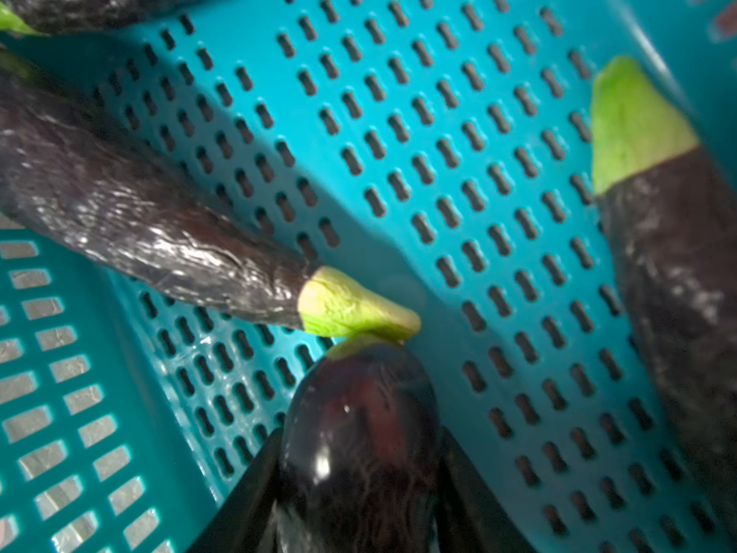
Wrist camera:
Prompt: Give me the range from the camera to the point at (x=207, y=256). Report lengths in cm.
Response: Maybe 8.0cm.

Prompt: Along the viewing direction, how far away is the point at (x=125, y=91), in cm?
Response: It's about 11.4cm away.

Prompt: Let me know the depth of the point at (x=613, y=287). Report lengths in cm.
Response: I'd say 9.4cm.

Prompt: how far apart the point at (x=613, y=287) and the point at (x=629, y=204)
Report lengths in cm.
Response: Approximately 2.9cm.

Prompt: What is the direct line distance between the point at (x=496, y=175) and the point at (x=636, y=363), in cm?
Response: My estimate is 6.6cm.

